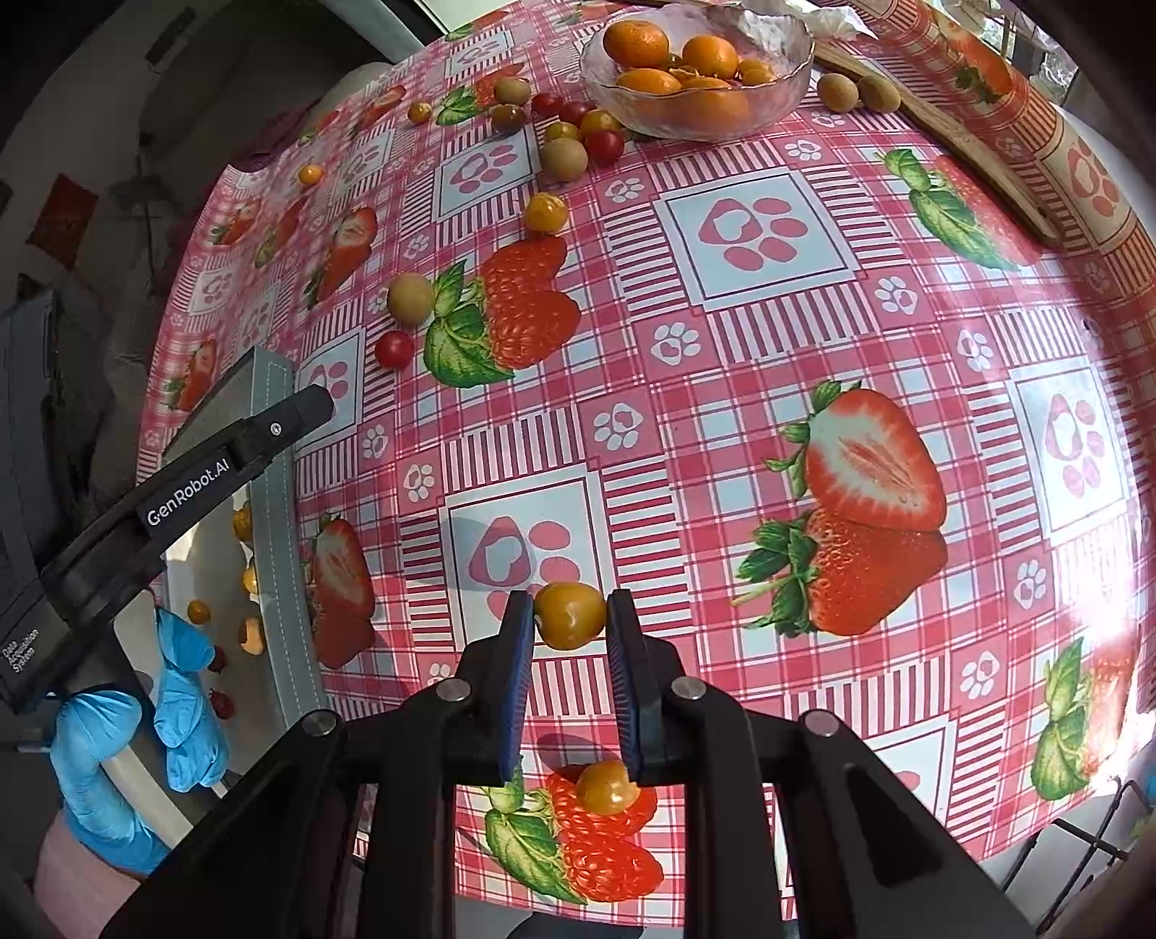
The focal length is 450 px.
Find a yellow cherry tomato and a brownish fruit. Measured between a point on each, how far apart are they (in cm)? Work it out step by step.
Yellow cherry tomato: at (607, 790), depth ≈ 13.4 cm
Brownish fruit: at (568, 611), depth ≈ 11.5 cm
Gap across the image ≈ 7.7 cm
Depth gap = 13.4 - 11.5 = 1.9 cm
Total distance = sqrt(gap across the image^2 + depth gap^2) = sqrt(7.7^2 + 1.9^2) = 7.9 cm
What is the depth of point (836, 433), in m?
0.135
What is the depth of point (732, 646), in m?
0.141
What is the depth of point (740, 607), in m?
0.142
